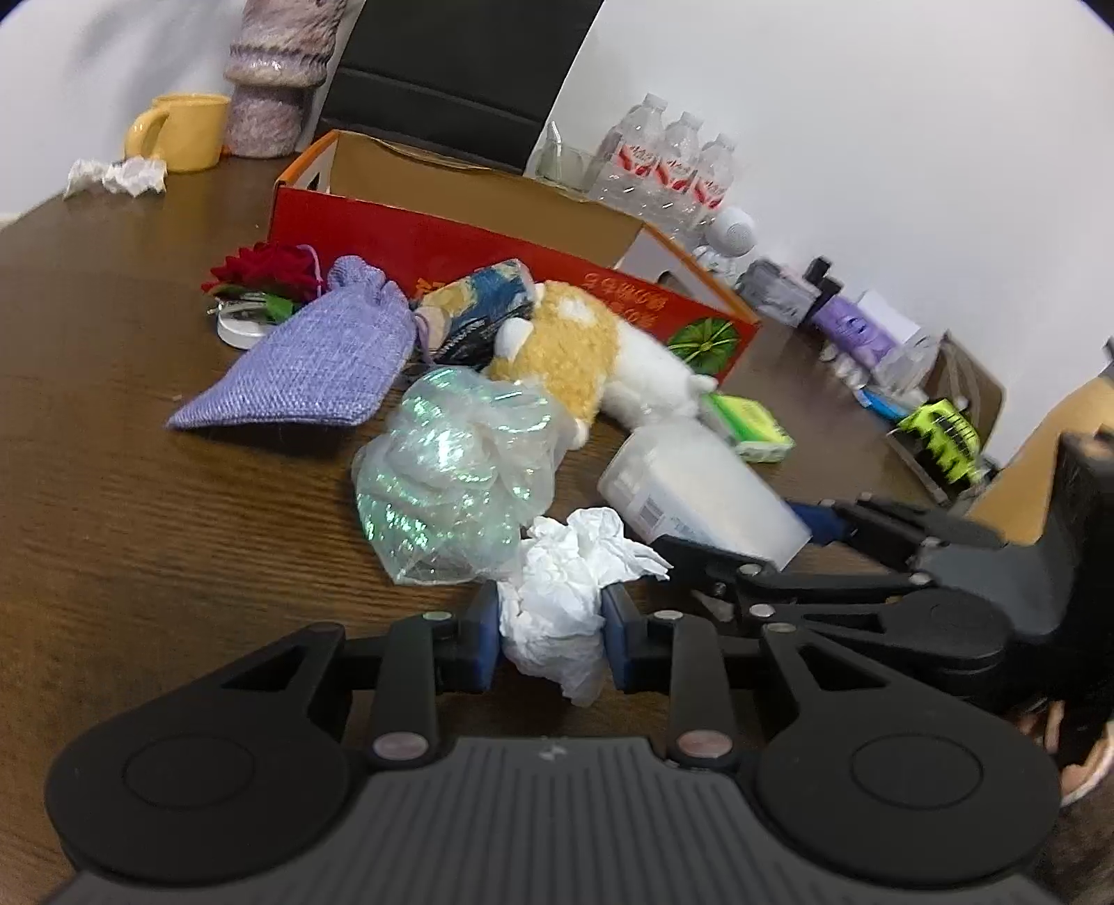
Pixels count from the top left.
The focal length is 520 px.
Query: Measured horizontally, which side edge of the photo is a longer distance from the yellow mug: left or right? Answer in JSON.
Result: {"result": "right"}
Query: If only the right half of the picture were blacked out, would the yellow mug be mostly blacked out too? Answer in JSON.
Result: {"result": "no"}
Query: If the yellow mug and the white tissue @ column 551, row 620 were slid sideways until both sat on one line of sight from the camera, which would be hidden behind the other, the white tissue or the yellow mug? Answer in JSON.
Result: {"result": "the yellow mug"}
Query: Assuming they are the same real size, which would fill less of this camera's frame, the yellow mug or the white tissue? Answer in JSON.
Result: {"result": "the yellow mug"}
